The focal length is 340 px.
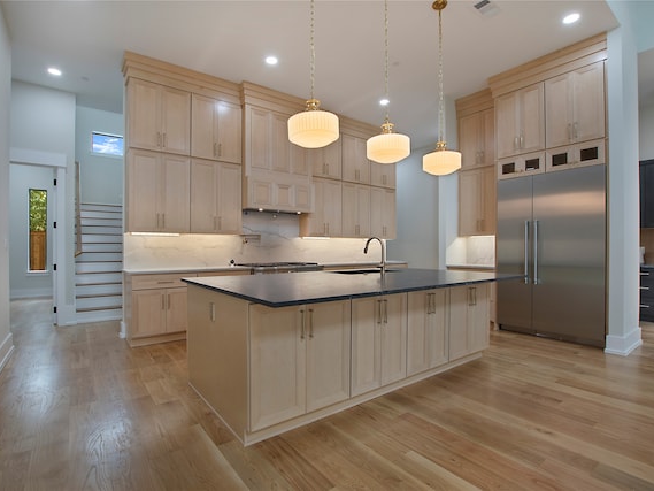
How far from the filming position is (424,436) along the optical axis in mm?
2099

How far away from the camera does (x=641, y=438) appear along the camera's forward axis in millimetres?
2115

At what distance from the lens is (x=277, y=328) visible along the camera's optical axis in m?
2.03

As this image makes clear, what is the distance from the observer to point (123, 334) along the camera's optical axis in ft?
14.1

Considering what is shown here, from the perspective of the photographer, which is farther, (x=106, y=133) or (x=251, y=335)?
(x=106, y=133)

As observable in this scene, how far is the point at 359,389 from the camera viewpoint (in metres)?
2.43

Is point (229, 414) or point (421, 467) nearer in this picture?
point (421, 467)

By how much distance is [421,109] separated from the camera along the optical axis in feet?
19.3

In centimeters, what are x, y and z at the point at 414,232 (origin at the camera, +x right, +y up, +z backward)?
(196, 29, -780)

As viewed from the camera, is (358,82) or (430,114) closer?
(358,82)

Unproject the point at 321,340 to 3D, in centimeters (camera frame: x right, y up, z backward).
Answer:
(-4, -62, -222)

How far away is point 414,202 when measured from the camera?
25.7 feet

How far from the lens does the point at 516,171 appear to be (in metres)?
4.64

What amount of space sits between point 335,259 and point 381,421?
423cm

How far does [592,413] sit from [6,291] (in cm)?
544

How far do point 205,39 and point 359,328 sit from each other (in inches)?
141

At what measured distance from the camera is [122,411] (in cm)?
235

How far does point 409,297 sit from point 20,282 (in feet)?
28.8

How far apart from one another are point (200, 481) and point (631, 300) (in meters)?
4.78

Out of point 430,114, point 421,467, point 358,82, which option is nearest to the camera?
point 421,467

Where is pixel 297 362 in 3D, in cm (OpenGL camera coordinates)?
(-19, -73, -211)

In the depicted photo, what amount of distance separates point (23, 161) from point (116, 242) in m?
2.05

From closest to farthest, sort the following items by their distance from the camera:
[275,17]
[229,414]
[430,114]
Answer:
[229,414] < [275,17] < [430,114]
